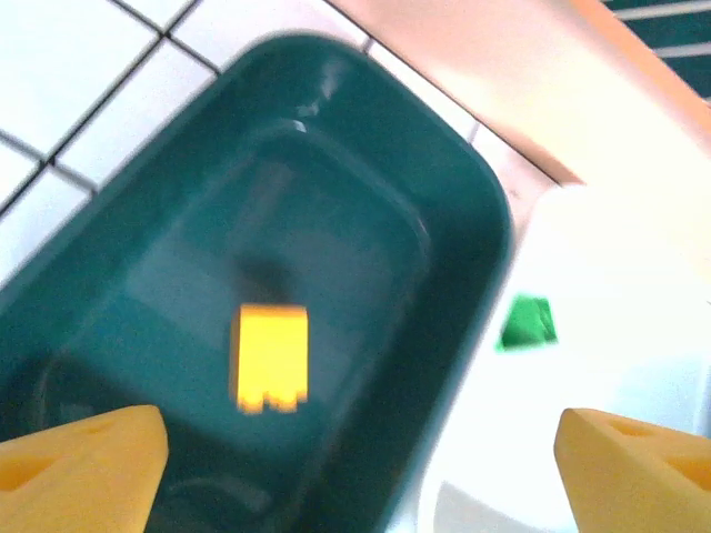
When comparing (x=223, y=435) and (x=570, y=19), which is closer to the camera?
(x=223, y=435)

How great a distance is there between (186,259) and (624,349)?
1.028 feet

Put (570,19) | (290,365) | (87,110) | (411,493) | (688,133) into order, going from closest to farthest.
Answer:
(411,493) < (290,365) < (87,110) < (570,19) < (688,133)

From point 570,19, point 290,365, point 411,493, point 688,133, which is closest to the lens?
point 411,493

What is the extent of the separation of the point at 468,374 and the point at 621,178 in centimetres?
22.1

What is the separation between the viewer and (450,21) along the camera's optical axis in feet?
0.911

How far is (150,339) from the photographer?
0.210 meters

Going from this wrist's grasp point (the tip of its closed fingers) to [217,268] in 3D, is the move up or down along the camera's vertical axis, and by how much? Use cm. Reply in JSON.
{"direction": "up", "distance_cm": 3.5}

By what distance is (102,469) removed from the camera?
7.2 centimetres

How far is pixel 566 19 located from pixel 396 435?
0.247 meters

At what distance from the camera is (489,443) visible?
27.4cm

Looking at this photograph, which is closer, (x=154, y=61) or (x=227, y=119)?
(x=227, y=119)

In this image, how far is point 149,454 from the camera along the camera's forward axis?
0.088 m

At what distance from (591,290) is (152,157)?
1.047 ft

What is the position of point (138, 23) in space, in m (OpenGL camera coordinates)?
(-0.121, 0.138, -0.246)

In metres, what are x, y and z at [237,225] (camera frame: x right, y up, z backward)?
(-0.063, 0.024, -0.240)

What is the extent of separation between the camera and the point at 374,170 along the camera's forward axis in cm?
27.1

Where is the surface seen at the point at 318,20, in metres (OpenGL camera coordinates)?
(-0.024, 0.168, -0.296)

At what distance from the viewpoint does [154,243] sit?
0.715 feet

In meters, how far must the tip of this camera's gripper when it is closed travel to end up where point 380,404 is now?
0.141

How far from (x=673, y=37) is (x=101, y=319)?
327 millimetres

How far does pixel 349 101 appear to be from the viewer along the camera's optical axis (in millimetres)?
239

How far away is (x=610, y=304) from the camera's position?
0.339m

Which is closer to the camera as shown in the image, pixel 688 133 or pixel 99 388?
pixel 99 388

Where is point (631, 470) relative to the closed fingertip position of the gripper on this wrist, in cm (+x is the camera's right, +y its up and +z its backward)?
(4.4, 0.1, 2.3)

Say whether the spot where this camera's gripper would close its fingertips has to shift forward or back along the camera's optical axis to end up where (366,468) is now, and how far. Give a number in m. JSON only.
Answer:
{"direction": "forward", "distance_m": 0.111}

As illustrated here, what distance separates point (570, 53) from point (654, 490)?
27.1 centimetres
